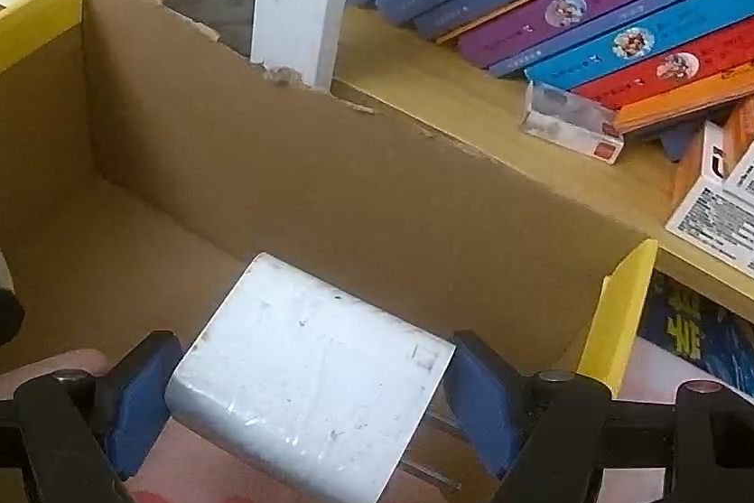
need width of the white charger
4.6 cm
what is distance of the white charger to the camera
12.5 cm
